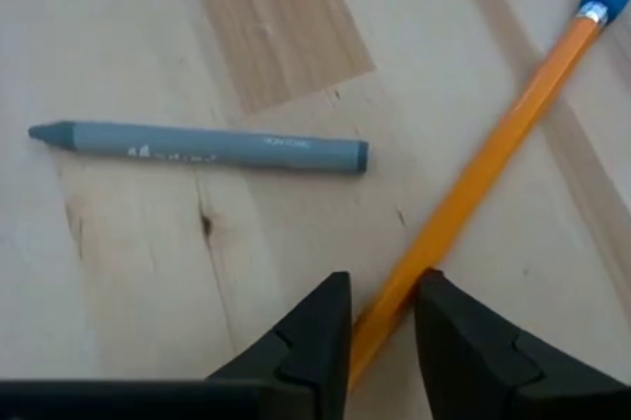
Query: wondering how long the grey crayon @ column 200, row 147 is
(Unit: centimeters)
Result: 6.8 cm
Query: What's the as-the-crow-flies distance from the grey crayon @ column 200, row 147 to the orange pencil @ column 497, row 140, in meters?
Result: 0.058 m
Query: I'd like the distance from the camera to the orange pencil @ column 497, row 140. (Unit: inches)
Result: 3.6 in
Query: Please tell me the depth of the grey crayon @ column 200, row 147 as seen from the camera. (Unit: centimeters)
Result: 8.9 cm
